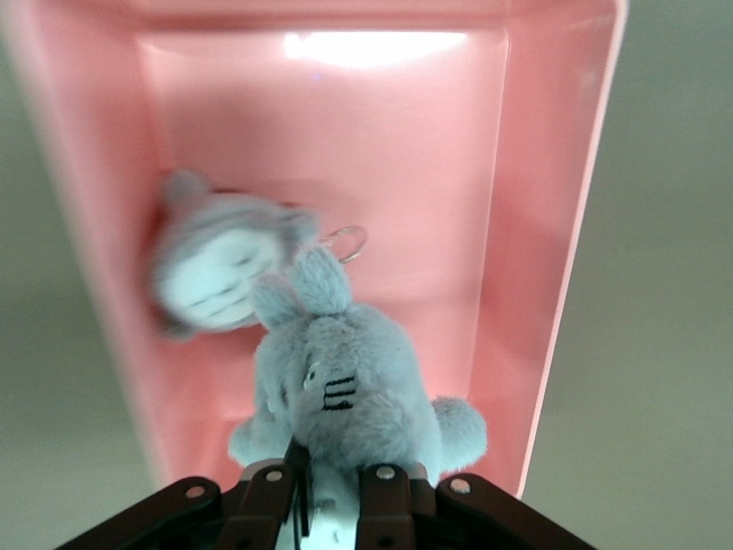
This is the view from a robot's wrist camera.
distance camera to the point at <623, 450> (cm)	44.1
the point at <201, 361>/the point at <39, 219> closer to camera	point at <39, 219>
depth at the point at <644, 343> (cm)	37.8
